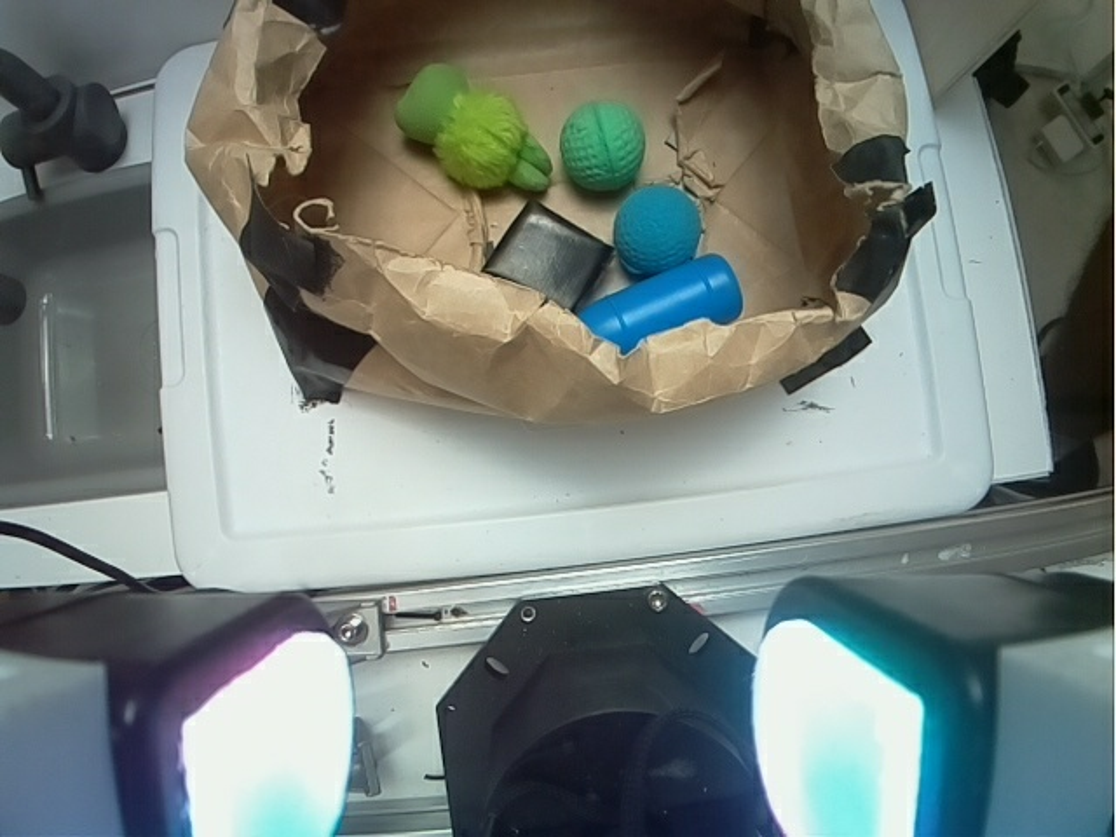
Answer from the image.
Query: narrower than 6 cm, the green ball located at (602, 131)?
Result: Yes.
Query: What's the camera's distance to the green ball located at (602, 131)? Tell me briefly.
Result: I'd estimate 25.9 cm.
